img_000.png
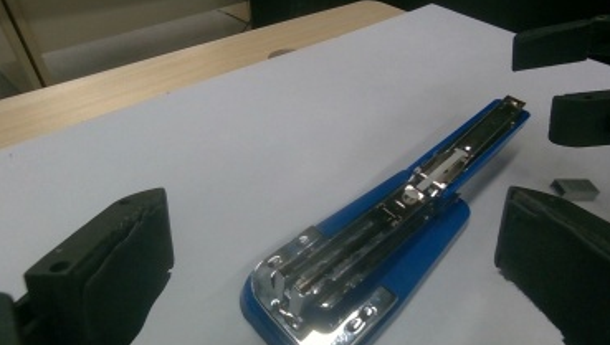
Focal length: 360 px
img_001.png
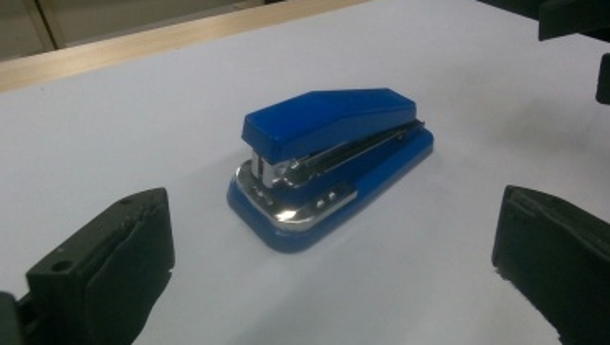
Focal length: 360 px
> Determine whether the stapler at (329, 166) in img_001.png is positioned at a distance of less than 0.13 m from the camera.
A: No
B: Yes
A: No
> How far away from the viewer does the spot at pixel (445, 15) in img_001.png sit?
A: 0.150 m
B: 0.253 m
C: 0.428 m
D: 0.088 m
C: 0.428 m
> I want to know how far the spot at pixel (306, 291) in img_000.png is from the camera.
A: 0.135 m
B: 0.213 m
A: 0.135 m
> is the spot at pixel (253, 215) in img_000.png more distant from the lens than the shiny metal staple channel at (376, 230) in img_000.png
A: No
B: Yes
B: Yes
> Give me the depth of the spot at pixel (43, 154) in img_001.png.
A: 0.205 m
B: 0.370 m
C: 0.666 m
A: 0.205 m
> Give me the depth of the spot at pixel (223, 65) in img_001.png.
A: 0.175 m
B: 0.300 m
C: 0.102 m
B: 0.300 m
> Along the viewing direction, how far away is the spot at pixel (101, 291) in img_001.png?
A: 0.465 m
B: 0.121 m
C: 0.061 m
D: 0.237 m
C: 0.061 m
